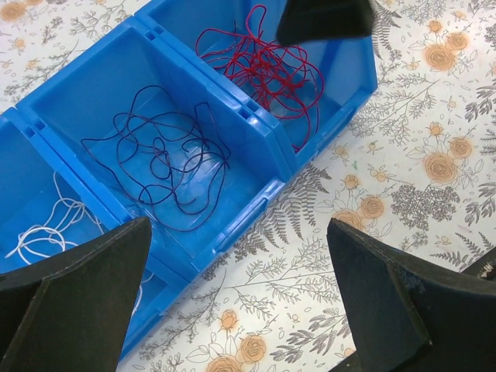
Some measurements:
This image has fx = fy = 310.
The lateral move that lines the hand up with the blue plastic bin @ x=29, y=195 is 25.9 centimetres left.
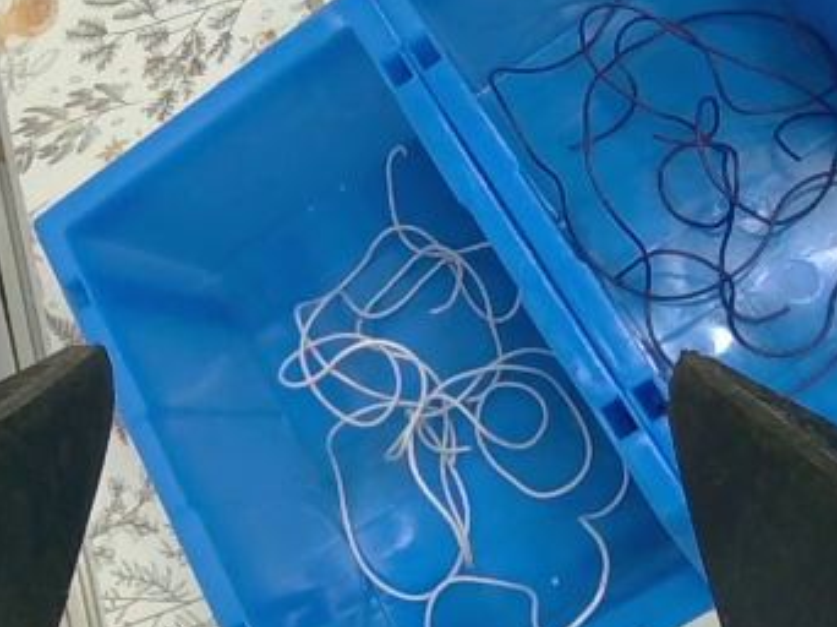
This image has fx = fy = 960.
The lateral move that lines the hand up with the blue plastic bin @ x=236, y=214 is 6.9 centimetres left.
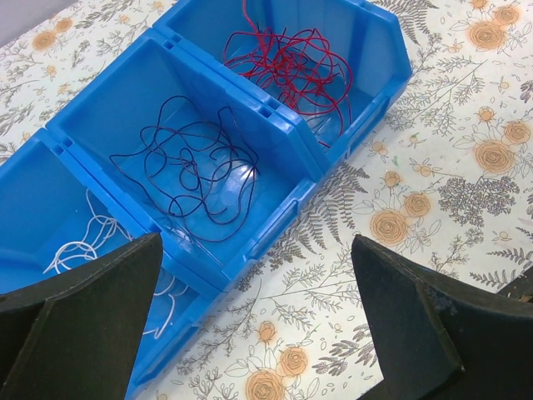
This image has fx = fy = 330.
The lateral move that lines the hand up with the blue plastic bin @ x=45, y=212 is 24.9 centimetres left.
